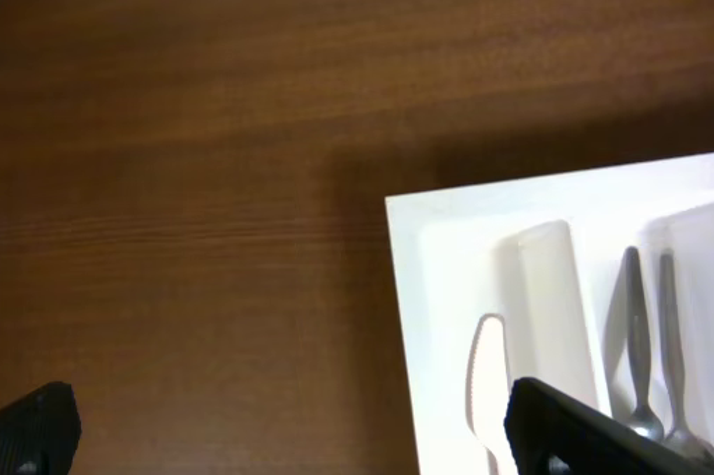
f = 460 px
(1) Straight-line distance, gripper fingertips to the small silver metal spoon at pixel (678, 439)? Use metres. Reply in plain English.
Solution: Distance from the fingertips to the small silver metal spoon at pixel (678, 439): 0.284 m.
(2) left or right to line up w/ the knife at pixel (488, 376)? Answer in a sentence.
Solution: Horizontally, the knife at pixel (488, 376) is offset from the gripper to the right.
(3) What is the distance between the camera and the knife at pixel (488, 376)? Use metres. Answer in a sentence.
Solution: The estimated depth of the knife at pixel (488, 376) from the camera is 0.280 m.
